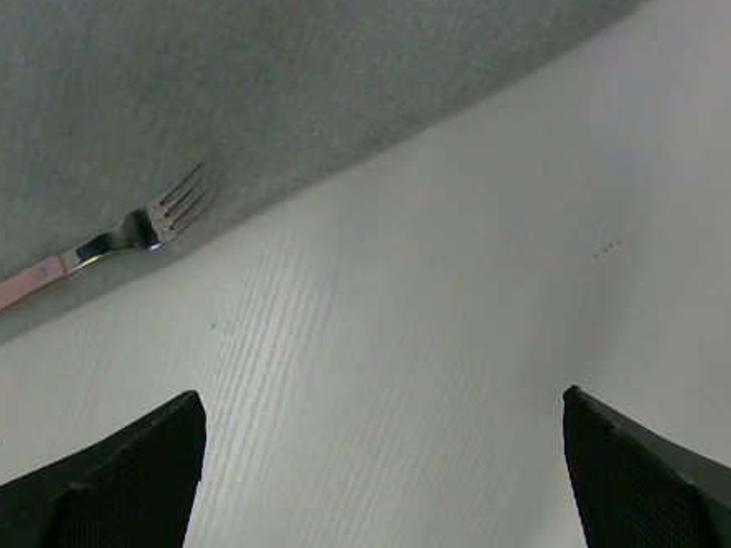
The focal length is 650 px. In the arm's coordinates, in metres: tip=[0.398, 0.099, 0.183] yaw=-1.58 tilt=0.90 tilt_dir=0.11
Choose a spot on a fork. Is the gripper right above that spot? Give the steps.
Fork: at (59, 262)
Going straight down, the gripper lands at: (439, 359)
Offset right in the image: about -0.205 m
Offset up in the image: about 0.053 m
Image right, in the arm's axes = (cos(yaw), sin(yaw)) = (cos(-1.58), sin(-1.58)) = (-0.009, -1.000)
Image up, in the arm's axes = (-sin(yaw), cos(yaw)) = (1.000, -0.009)
Move = offset right * image right + offset up * image up = -0.205 * (-0.009, -1.000) + 0.053 * (1.000, -0.009) = (0.055, 0.205) m
New position = tip + move = (0.398, 0.099) + (0.055, 0.205) = (0.453, 0.304) m
Length of the move = sqrt(0.055^2 + 0.205^2) = 0.212 m
Lined up (within 0.02 m)? 0.212 >= 0.02, so no
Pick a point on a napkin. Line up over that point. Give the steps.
Napkin: at (223, 42)
Going straight down, the gripper lands at: (439, 359)
Offset right in the image: about -0.110 m
Offset up in the image: about 0.165 m
Image right, in the arm's axes = (cos(yaw), sin(yaw)) = (cos(-1.58), sin(-1.58)) = (-0.009, -1.000)
Image up, in the arm's axes = (-sin(yaw), cos(yaw)) = (1.000, -0.009)
Move = offset right * image right + offset up * image up = -0.110 * (-0.009, -1.000) + 0.165 * (1.000, -0.009) = (0.166, 0.109) m
New position = tip + move = (0.398, 0.099) + (0.166, 0.109) = (0.564, 0.208) m
Length of the move = sqrt(0.166^2 + 0.109^2) = 0.199 m
Already lined up (within 0.02 m)? 0.199 >= 0.02, so no
